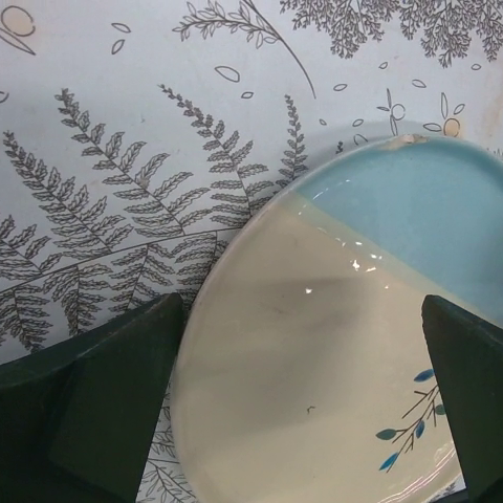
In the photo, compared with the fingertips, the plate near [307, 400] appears lower.
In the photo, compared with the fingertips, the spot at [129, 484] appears lower.
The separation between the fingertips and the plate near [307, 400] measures 6 centimetres.
